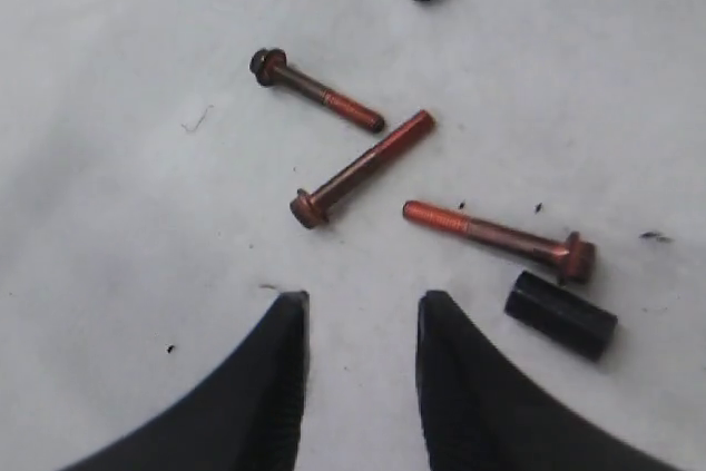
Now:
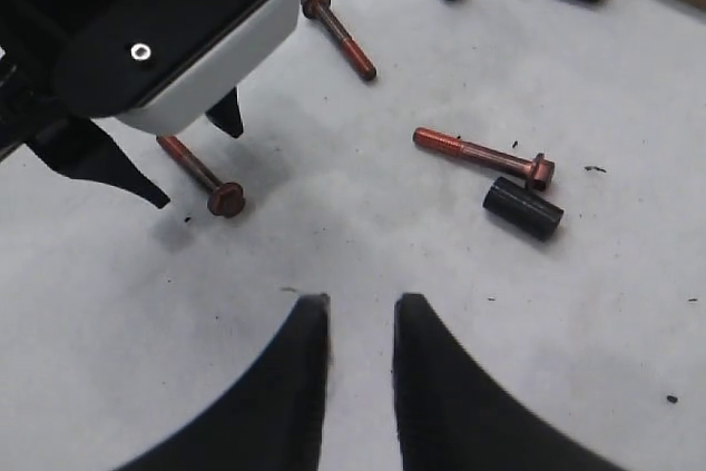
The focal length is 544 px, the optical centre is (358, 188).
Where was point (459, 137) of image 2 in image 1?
[462, 206]
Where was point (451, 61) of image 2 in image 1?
[439, 95]
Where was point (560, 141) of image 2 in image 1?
[601, 197]
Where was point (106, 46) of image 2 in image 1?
moved
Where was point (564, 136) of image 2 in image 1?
[606, 186]
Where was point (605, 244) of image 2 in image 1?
[684, 350]
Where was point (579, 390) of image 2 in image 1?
out of view
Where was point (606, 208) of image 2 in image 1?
[680, 293]
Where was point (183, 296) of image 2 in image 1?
hidden
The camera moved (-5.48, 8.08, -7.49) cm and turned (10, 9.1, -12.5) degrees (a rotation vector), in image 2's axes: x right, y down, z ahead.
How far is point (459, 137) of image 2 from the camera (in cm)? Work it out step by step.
Match in image 1: (462, 206)
Lens distortion: small
With the camera's turn undone = (462, 206) rotated by (-10, -9.1, 12.5) degrees = (359, 314)
Disparity in y = 314 - 137 = 177 px
Pixels from centre = 314 - 188 = 126 px
Depth = (focal length * move down - pixels from centre * move ahead) / disparity = (544 * 8.08 - 126 * (-7.49)) / 177 = (4395.52 - (-943.74)) / 177 = 5339.26 / 177 = 30.2 cm
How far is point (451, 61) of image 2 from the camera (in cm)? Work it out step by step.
Match in image 1: (439, 95)
Lens distortion: small
With the camera's turn undone = (439, 95) rotated by (-10, -9.1, 12.5) degrees = (360, 201)
Disparity in y = 201 - 61 = 140 px
Pixels from centre = 201 - 188 = 13 px
Depth = (focal length * move down - pixels from centre * move ahead) / disparity = (544 * 8.08 - 13 * (-7.49)) / 140 = (4395.52 - (-97.37)) / 140 = 4492.89 / 140 = 32.1 cm
